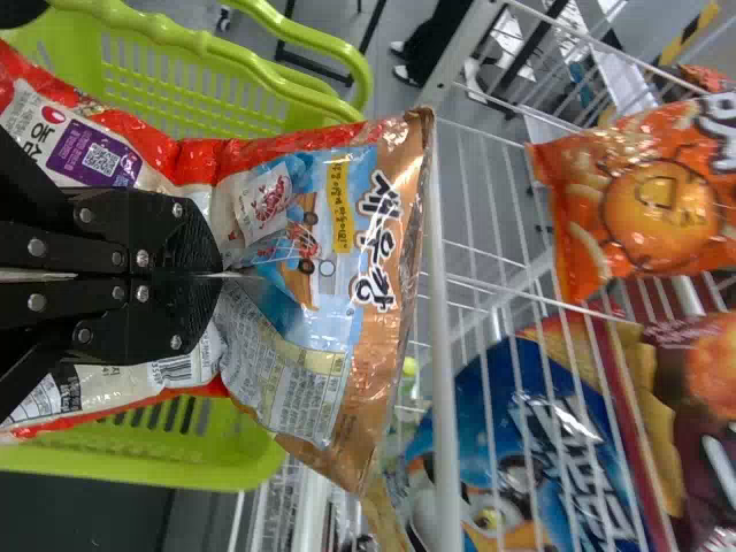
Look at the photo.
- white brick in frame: no
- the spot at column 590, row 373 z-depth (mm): 327
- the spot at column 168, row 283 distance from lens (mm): 140
